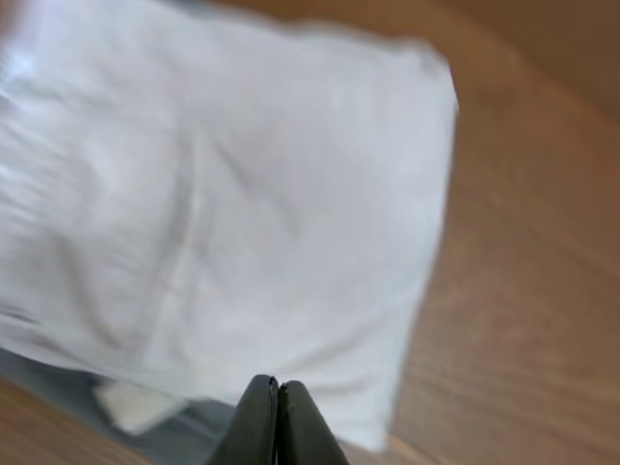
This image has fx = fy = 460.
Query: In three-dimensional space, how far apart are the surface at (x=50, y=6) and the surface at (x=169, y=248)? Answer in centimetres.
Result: 19.3 centimetres
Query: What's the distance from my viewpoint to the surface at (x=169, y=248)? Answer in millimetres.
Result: 261 millimetres
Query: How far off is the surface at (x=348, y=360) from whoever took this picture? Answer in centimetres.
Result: 28.1 centimetres
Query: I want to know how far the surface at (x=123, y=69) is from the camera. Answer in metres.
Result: 0.286 metres
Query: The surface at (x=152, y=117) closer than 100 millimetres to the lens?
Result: no
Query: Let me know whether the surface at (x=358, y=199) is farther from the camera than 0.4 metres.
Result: no
